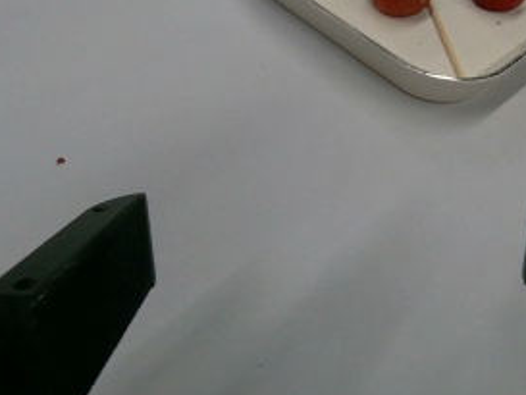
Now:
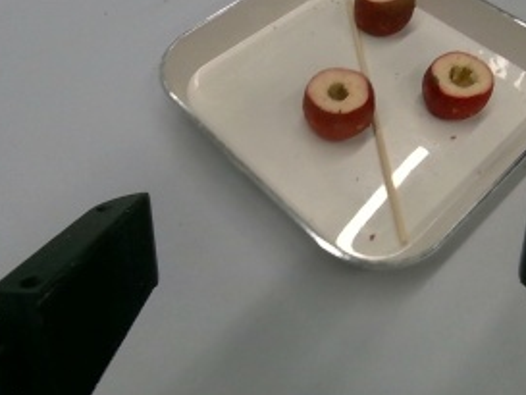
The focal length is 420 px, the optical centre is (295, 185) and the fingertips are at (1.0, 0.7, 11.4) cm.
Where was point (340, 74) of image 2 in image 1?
out of view
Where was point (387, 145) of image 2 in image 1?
[443, 24]
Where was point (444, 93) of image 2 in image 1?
out of view
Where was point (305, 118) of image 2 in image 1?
out of view
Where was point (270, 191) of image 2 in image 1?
[345, 37]
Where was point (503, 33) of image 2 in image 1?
out of view
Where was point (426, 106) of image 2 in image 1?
[474, 1]
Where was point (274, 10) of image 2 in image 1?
out of view
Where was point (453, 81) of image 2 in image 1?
out of view
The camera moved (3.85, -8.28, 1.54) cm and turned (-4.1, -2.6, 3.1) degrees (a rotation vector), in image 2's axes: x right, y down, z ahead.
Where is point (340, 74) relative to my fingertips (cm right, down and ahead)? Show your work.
In image 1: out of view, so can't triangulate
Depth ≈ 17.9 cm
Right of the camera = (x - centre x) * depth / focal length = (340 - 295) * 17.9 / 420 = 1.9 cm
Down from the camera = (y - centre y) * depth / focal length = (74 - 185) * 17.9 / 420 = -4.7 cm
Offset = (right, down, depth) - fingertips = (1.9, -4.7, 17.9) - (1.0, 0.7, 11.4) = (0.9, -5.4, 6.5) cm
Is that point where the fingertips would close? no
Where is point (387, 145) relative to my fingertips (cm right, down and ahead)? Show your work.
In image 1: (443, 24)
Lens distortion: small
With the camera's turn undone = (443, 24) rotated by (4.1, 2.6, -3.1) degrees = (460, -23)
Disparity in y = -23 - 145 = -168 px
Pixels from centre = -23 - 185 = -208 px
Depth = (focal length * move down - pixels from centre * move ahead) / disparity = (420 * (-8.28) - (-208) * 1.54) / (-168) = (-3477.6 - (-320.32)) / (-168) = -3157.28 / (-168) = 18.8 cm
Right of the camera = (x - centre x) * depth / focal length = (387 - 295) * 18.8 / 420 = 4.1 cm
Down from the camera = (y - centre y) * depth / focal length = (145 - 185) * 18.8 / 420 = -1.8 cm
Offset = (right, down, depth) - fingertips = (4.1, -1.8, 18.8) - (1.0, 0.7, 11.4) = (3.1, -2.5, 7.4) cm
Is that point where the fingertips would close? no
